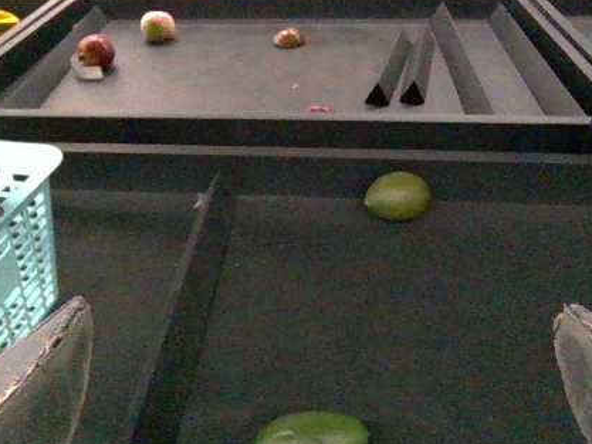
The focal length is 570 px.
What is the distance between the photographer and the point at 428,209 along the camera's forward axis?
2.685 feet

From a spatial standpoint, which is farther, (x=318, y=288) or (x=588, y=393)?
(x=318, y=288)

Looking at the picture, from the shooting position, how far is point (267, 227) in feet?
2.61

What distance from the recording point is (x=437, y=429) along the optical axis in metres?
0.54

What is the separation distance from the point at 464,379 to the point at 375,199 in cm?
29.1

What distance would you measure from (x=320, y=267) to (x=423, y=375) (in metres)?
0.20

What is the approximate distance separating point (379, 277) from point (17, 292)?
412 mm

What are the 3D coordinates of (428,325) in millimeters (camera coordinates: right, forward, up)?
(148, 645, -116)

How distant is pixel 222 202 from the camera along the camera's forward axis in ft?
2.57

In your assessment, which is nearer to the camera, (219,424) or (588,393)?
(588,393)

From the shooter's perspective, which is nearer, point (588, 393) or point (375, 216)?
point (588, 393)

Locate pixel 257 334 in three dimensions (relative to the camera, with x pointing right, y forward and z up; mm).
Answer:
(-43, 641, -125)

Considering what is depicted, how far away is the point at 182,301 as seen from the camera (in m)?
0.59

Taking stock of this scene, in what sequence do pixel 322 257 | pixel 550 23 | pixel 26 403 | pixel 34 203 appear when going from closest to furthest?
pixel 26 403, pixel 34 203, pixel 322 257, pixel 550 23

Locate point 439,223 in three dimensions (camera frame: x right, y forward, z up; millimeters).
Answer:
(199, 797, -1)

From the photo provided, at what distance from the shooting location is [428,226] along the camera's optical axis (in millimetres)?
792

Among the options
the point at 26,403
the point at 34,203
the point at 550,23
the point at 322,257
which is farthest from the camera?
the point at 550,23

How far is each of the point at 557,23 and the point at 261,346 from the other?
0.97m

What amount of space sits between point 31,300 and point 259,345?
0.24 metres

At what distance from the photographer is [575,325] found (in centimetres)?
9.7

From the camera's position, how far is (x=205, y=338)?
2.099 ft

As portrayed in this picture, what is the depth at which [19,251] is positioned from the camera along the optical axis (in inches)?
20.62

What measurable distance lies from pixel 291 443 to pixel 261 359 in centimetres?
13.7
